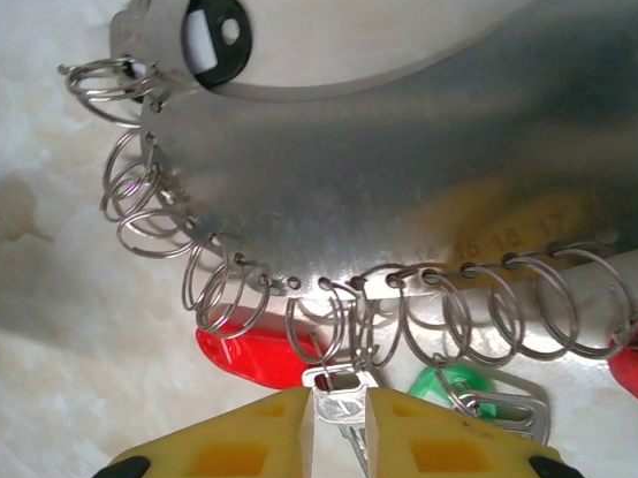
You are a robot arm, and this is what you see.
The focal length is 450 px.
(1) Give a pixel on a red key, and its distance along the optical axis in cm.
Solution: (240,350), 14.5 cm
(2) depth of point (529,248)
Solution: roughly 9.8 cm
(3) Can the camera see the silver key right now? Yes or no?
Solution: yes
(4) Of point (88,228) and point (437,341), which one is farther from the camera?
Solution: point (88,228)
(5) does the black tag sit further than 5 cm away from the lens
Yes or no?
Solution: yes
(6) For this image, determine the depth of the green key.
Solution: roughly 11.6 cm
